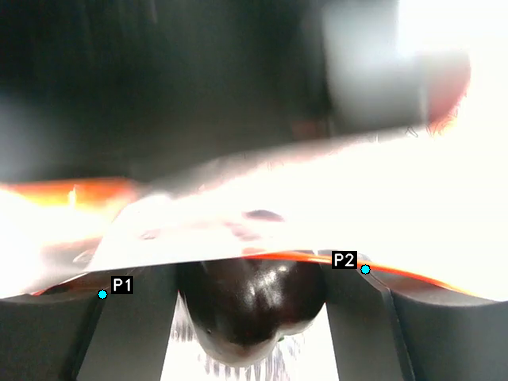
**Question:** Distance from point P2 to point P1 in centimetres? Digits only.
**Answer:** 7.0

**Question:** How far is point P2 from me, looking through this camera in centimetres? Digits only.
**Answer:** 9.1

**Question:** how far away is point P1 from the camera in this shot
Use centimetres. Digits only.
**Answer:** 6.8

